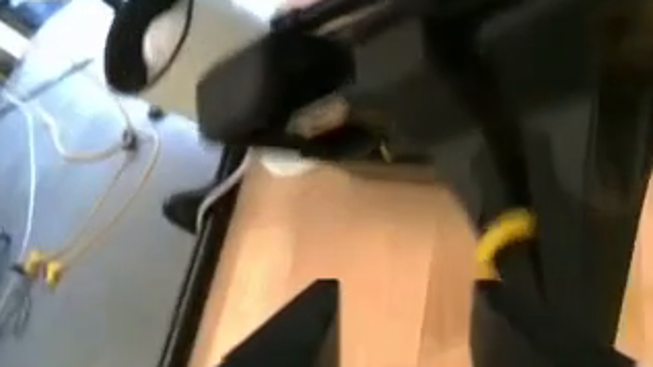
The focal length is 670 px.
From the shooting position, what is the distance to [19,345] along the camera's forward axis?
2.774m

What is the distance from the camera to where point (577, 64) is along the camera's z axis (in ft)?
0.413

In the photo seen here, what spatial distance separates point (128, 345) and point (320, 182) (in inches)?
72.85

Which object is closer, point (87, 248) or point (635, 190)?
point (635, 190)

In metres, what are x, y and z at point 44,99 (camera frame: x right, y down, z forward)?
(-1.767, -0.523, 4.216)

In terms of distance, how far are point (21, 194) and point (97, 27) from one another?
1.120 meters

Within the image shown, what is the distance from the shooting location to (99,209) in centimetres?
290.8

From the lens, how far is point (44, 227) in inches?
126.21

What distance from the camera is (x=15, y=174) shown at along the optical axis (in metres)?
3.894

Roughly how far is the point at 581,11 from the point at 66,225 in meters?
3.189

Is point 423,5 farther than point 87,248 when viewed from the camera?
No

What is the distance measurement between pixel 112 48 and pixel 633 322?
42.3 cm

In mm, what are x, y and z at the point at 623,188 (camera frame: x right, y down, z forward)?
(62, 1, 138)

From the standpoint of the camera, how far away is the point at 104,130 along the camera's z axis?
3.312 metres

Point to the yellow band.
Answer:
[501,236]

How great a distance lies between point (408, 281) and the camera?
1.519ft

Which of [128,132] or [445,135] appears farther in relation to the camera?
[128,132]

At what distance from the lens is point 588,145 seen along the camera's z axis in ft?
0.421
